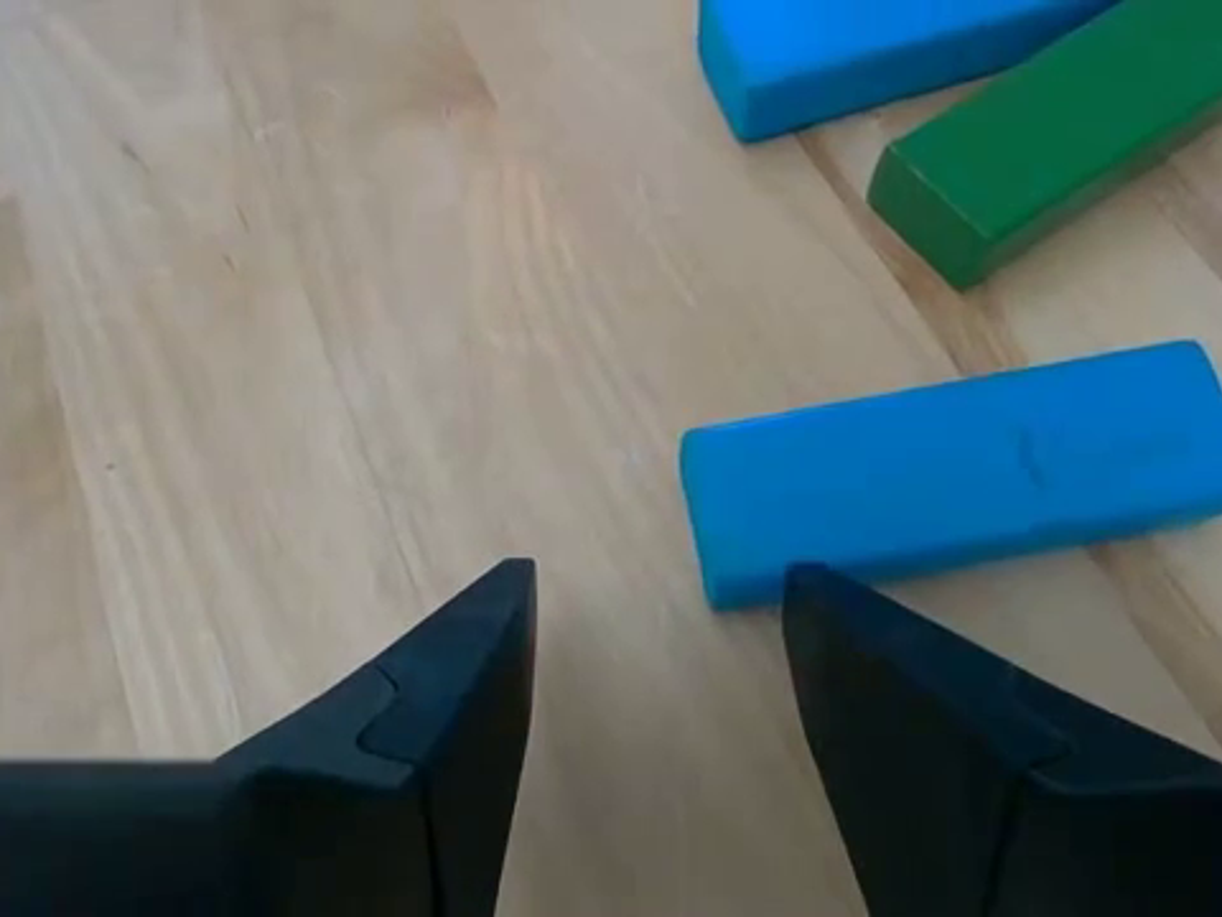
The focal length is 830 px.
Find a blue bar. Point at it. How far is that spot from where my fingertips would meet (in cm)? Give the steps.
Where the fingertips would meet: at (663, 612), depth ≈ 11.0 cm
Blue bar: at (976, 472), depth ≈ 11.3 cm
Ahead = object depth - fingertip depth = 11.3 - 11.0 = 0.3 cm
Right of the fingertips ≈ 4.3 cm
Down from the fingertips ≈ -1.8 cm
Straight-line distance = √(ahead² + right² + down²) = √(0.3² + 4.3² + (-1.8)²) = 4.7 cm
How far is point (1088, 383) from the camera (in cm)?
11.6
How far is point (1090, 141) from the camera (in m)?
0.13
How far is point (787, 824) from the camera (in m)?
0.11
